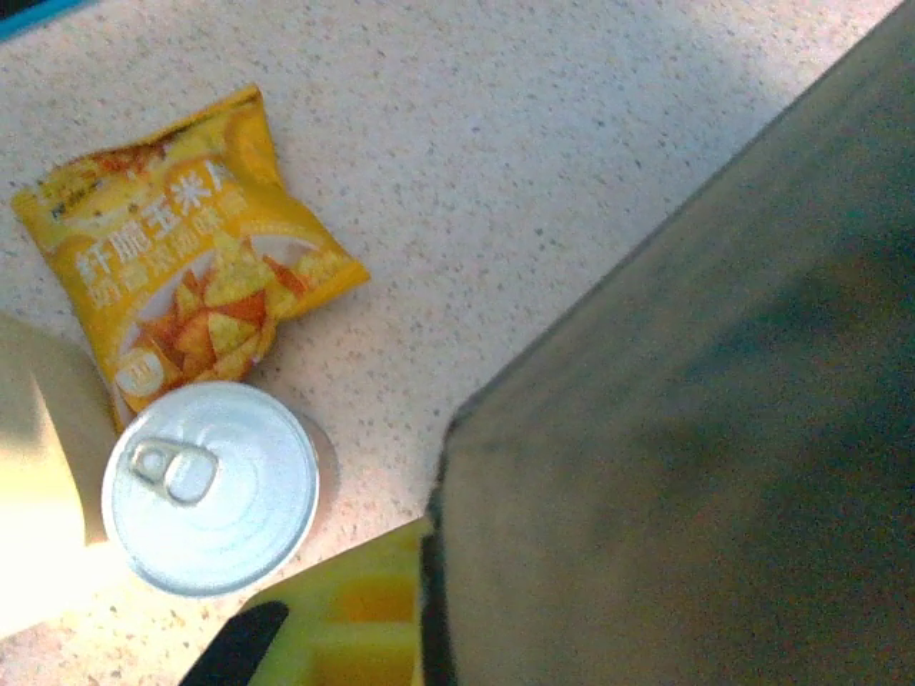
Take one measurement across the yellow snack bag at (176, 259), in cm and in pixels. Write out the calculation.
Real size ≈ 11.1 cm
Opposite edges: (75, 308), (298, 201)
Size in the image = √((298 − 75)² + (308 − 201)²) = 247 px
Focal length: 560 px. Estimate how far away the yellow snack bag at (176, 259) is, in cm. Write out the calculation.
Distance from the camera = focal length × real size ÷ size in the image = 560 × 11.1 ÷ 247 = 25.2 cm
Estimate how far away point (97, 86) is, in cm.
30.3
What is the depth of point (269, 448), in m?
0.201
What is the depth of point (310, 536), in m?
0.252
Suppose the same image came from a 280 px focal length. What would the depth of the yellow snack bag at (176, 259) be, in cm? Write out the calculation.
Distance from the camera = focal length × real size ÷ size in the image = 280 × 11.1 ÷ 247 = 12.6 cm
